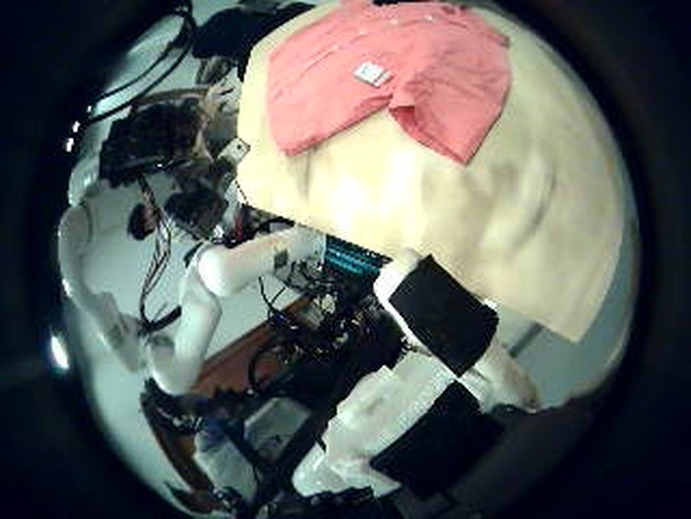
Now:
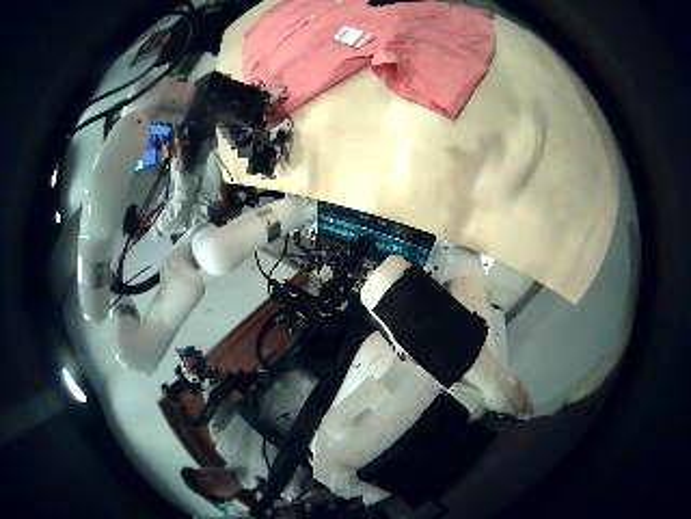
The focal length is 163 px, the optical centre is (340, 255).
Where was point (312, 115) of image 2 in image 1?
[330, 152]
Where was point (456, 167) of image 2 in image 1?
[466, 214]
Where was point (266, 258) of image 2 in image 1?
[270, 284]
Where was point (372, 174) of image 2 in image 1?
[384, 215]
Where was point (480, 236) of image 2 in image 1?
[485, 280]
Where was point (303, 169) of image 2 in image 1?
[319, 206]
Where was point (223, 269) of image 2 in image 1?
[228, 290]
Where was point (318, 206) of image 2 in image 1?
[327, 240]
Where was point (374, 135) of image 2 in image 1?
[389, 177]
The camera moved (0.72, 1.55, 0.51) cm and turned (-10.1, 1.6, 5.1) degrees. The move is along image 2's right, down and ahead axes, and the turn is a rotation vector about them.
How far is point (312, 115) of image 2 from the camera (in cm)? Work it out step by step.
Same point in image 1: (330, 152)
Lens distortion: too large to triangulate
Depth ≈ 27.3 cm
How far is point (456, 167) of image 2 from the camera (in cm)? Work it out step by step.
Same point in image 1: (466, 214)
Lens distortion: too large to triangulate
Depth ≈ 20.4 cm
